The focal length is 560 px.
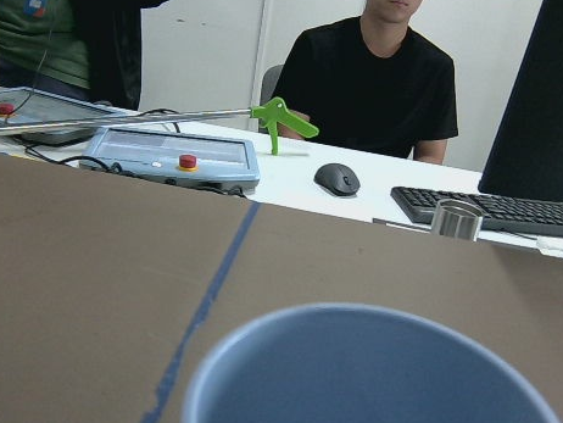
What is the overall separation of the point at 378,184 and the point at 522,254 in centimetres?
49.6

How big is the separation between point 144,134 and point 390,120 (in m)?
0.681

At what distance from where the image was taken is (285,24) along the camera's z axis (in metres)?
2.447

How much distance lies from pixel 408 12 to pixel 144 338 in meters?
1.268

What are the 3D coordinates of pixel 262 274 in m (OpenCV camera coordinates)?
(-0.017, 0.056, 0.504)

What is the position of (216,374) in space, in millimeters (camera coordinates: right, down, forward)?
(-19, 48, 167)

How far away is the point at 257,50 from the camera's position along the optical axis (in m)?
2.501

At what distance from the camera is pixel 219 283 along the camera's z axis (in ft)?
1.575

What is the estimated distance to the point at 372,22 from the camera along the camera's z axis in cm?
144.6

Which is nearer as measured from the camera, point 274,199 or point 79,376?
point 79,376

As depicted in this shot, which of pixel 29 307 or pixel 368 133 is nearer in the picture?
pixel 29 307

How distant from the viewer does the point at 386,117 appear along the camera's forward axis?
1.474m

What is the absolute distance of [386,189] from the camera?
109.5 centimetres

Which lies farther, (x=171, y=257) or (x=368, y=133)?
(x=368, y=133)

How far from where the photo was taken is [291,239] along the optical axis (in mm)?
579

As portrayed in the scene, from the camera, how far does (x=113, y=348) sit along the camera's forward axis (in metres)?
0.382

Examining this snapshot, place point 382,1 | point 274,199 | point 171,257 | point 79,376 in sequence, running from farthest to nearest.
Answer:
point 382,1, point 274,199, point 171,257, point 79,376

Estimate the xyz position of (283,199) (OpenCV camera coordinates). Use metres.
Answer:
(0.003, -0.021, 0.970)

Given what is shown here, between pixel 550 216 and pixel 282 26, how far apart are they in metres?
1.711

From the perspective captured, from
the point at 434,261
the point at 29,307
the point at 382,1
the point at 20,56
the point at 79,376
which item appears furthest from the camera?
the point at 20,56

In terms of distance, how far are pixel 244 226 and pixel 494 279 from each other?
0.260 metres

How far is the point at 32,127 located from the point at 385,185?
2.167ft

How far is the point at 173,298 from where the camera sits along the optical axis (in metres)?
0.450
